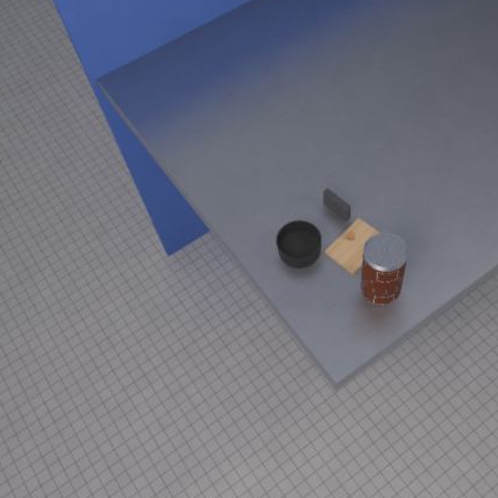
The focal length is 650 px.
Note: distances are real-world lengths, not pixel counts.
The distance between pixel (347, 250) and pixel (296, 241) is 0.090 metres.
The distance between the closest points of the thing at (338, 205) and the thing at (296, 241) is 0.057 metres.
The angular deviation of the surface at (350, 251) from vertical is 90 deg.
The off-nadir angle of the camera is 31 deg.
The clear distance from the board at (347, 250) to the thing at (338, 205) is 0.013 metres.
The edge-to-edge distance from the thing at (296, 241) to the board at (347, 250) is 0.007 metres.
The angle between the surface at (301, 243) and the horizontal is 0 deg.
